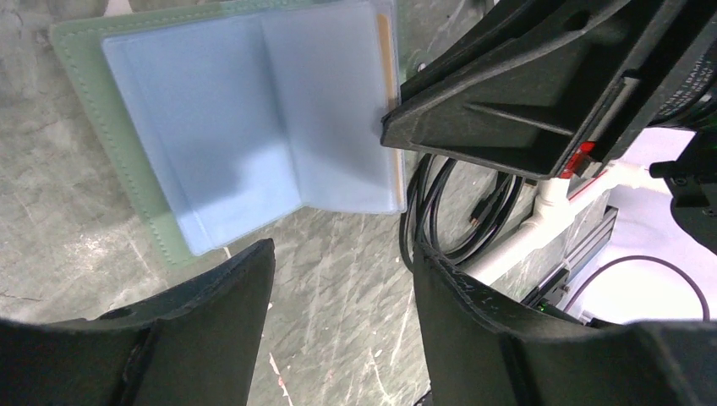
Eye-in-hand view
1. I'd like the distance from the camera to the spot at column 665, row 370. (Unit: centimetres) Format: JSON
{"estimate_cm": 3.2}
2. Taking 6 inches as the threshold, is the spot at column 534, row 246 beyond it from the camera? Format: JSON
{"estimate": true}
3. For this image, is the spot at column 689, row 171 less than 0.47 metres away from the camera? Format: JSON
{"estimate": true}
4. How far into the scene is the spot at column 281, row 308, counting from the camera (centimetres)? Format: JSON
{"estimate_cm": 22.9}
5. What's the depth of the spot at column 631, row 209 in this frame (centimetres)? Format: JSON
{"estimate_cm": 65.4}
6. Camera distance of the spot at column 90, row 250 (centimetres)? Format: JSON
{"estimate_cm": 15.0}
